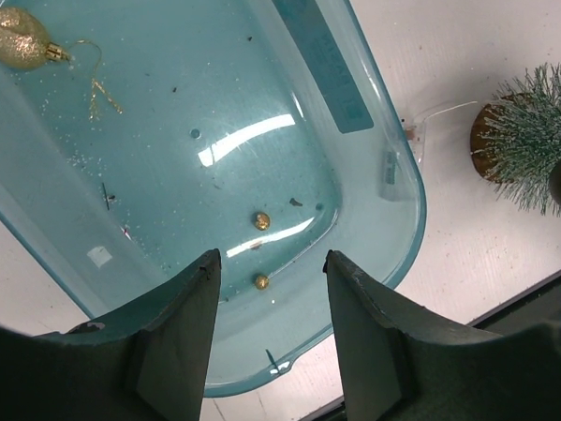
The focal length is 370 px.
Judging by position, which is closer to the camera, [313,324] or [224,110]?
[224,110]

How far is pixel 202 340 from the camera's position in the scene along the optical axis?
0.114 m

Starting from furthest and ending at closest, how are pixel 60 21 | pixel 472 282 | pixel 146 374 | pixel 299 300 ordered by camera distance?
pixel 472 282 → pixel 299 300 → pixel 60 21 → pixel 146 374

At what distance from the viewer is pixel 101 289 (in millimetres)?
311

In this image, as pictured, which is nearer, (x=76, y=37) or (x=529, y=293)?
(x=76, y=37)

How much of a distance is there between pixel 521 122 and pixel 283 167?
21.9 cm

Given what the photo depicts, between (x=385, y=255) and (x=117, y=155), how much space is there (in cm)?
23.6

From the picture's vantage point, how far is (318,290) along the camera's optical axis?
1.237 feet

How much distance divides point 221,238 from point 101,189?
0.108 m

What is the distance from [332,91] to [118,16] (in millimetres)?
173

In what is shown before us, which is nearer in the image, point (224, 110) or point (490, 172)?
point (224, 110)

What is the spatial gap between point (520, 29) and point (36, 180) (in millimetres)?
485

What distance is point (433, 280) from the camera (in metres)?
0.420

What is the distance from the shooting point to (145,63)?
287mm

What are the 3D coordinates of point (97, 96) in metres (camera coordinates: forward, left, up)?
(0.281, 0.141, 0.088)

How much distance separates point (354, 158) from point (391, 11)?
14.5 centimetres

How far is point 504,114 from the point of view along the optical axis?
1.148ft

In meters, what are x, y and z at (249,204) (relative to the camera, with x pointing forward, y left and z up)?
(0.335, 0.028, 0.005)

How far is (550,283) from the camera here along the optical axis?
1.567 feet

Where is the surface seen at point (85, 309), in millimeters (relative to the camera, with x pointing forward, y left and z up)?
(231, 125, -63)

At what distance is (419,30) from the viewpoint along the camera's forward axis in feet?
1.162

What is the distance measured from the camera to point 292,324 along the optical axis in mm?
376

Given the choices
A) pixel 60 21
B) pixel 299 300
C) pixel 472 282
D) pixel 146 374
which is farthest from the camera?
pixel 472 282
